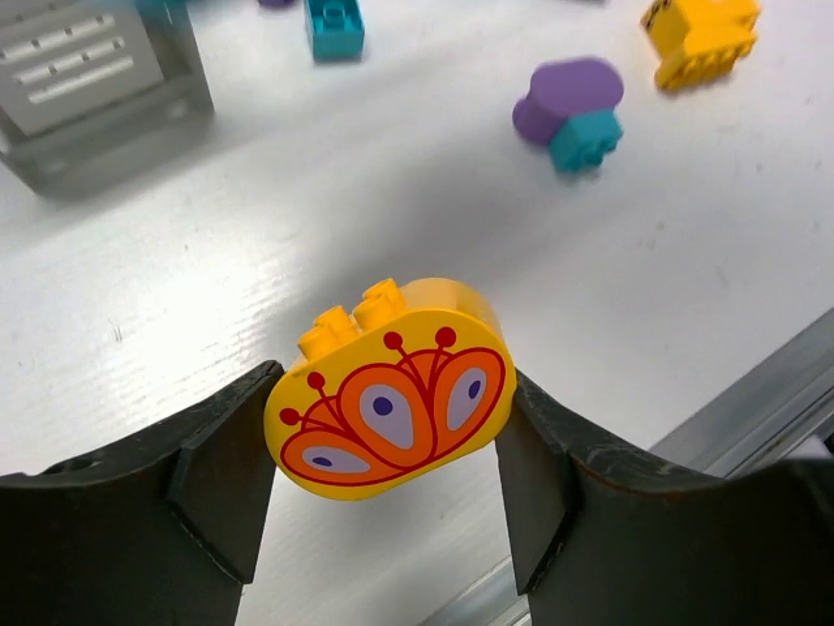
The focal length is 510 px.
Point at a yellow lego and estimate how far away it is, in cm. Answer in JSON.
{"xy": [398, 387], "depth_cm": 11.8}
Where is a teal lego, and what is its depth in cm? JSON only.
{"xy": [334, 20], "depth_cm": 30.8}
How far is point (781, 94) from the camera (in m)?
0.381
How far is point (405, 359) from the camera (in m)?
0.115
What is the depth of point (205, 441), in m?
0.089
